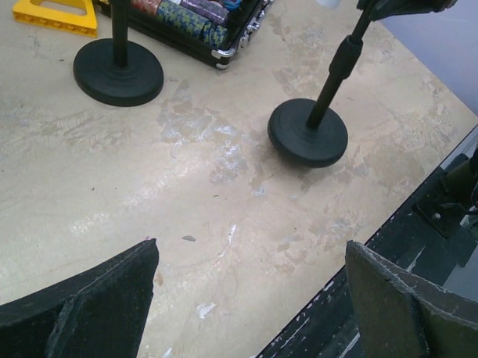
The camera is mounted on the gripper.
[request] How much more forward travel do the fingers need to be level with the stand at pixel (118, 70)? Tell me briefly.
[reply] The gripper's remaining advance to be level with the stand at pixel (118, 70) is 318 millimetres.
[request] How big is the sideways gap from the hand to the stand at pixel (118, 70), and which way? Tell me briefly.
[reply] Taken left-right from the claw, the stand at pixel (118, 70) is located 184 millimetres left.
